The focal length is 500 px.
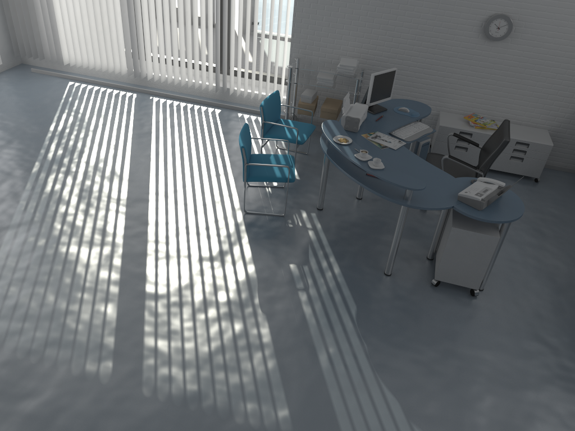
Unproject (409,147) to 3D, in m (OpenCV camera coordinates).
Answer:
(1.34, -0.75, 5.50)

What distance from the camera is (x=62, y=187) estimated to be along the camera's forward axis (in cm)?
487

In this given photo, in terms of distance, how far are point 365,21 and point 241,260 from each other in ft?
10.7

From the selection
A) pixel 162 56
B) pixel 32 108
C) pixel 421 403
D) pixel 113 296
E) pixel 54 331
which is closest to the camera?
pixel 421 403

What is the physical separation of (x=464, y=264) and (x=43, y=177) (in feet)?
13.3

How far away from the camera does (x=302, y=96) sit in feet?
19.6

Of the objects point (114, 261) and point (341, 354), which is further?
point (114, 261)

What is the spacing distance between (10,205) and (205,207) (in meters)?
1.76

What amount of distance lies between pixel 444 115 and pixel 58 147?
4424 millimetres

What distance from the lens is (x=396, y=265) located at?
14.1 ft

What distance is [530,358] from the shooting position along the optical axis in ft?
11.7

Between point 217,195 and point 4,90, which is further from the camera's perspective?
point 4,90

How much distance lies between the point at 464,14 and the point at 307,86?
1.97 meters

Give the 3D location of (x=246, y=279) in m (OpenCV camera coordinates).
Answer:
(-0.33, 0.52, 4.00)

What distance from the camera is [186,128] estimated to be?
6129mm

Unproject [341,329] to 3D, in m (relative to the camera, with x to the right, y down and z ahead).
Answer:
(0.40, 0.84, 3.65)

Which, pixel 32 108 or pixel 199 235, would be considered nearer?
pixel 199 235

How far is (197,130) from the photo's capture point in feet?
20.1

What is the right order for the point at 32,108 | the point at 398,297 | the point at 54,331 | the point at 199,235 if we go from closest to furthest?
the point at 54,331 → the point at 398,297 → the point at 199,235 → the point at 32,108

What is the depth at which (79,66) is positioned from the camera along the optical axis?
7.12 metres

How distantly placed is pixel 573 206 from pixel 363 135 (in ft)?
8.44

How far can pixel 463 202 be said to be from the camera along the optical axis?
378cm

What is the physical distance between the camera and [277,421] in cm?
300
